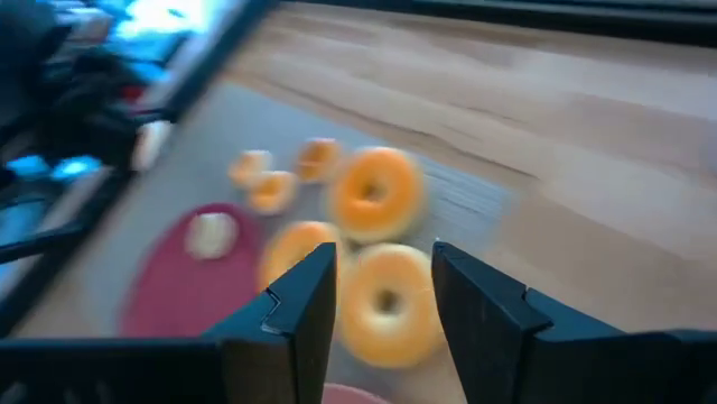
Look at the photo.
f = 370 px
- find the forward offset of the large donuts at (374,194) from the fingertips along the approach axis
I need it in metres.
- 0.18 metres
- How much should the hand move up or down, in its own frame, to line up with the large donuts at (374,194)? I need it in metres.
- down by 0.04 metres
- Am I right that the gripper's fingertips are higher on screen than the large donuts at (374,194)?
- no
